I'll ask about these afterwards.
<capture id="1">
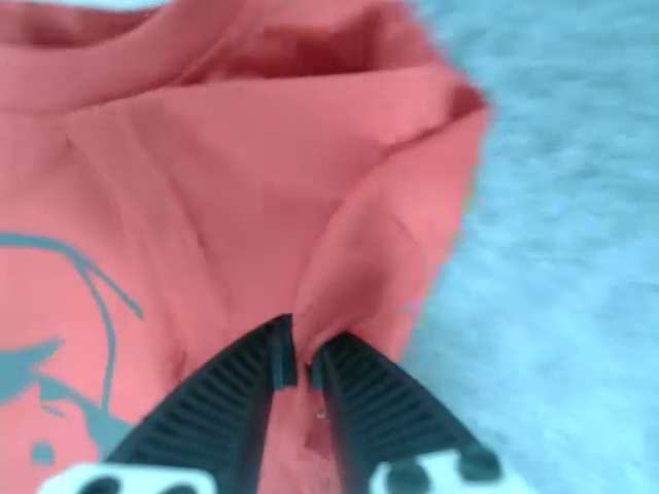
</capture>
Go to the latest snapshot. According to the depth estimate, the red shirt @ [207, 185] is 135 millimetres from the camera.
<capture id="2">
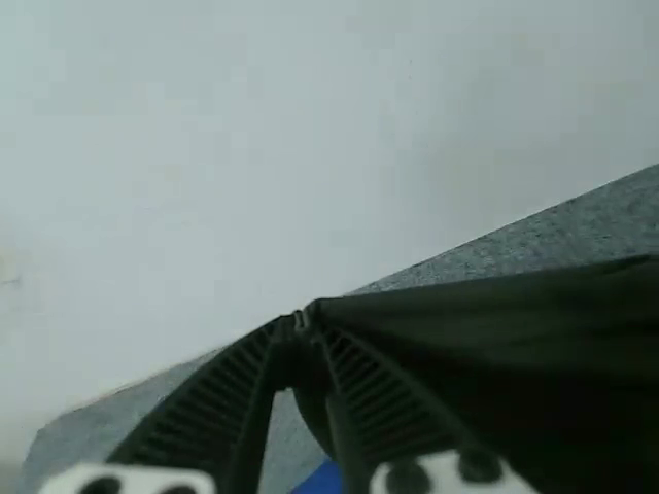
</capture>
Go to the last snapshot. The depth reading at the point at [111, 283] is 484 millimetres.
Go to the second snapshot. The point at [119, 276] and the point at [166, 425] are 431 millimetres apart.
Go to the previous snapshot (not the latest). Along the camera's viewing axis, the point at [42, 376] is 155 millimetres out.
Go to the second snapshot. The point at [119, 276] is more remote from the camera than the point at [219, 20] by 149 millimetres.
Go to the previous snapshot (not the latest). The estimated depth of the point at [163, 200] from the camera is 137 millimetres.
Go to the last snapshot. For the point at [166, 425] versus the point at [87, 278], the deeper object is the point at [87, 278].
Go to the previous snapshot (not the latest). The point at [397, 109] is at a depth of 124 millimetres.
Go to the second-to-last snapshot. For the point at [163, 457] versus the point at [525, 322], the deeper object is the point at [525, 322].
